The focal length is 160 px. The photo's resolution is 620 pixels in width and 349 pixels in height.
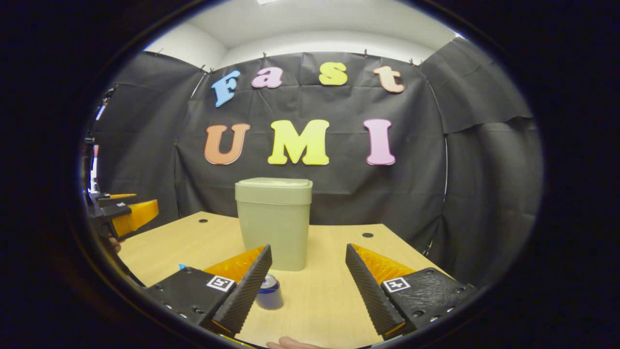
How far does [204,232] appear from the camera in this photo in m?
0.557

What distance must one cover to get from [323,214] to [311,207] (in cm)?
8.2

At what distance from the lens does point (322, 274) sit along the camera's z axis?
38.1cm

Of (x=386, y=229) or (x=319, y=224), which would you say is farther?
(x=319, y=224)

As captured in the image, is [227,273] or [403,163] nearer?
[227,273]

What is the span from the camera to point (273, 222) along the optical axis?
0.361 m

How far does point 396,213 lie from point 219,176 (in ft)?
3.579

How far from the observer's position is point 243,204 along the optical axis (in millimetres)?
353

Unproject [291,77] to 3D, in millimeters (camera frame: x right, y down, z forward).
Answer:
(-141, -802, 842)

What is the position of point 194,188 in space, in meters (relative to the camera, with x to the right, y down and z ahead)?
(-0.789, 0.067, 0.830)

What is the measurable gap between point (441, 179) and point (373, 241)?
63.1 centimetres

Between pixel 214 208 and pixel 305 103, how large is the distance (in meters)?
0.945

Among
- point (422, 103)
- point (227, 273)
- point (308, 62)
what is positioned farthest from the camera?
point (308, 62)

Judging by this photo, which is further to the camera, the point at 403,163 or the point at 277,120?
the point at 277,120

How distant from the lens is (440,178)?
2.347ft

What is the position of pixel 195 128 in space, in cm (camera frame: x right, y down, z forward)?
(-81.8, -41.5, 80.8)

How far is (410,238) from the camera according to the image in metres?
0.775

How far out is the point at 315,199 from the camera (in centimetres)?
84.5

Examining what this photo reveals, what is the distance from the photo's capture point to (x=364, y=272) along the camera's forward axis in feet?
0.273

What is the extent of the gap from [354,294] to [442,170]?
3.007 feet

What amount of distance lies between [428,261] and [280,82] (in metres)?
1.339

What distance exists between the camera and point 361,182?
0.811 metres

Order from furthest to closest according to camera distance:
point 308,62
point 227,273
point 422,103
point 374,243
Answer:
point 308,62 → point 422,103 → point 374,243 → point 227,273
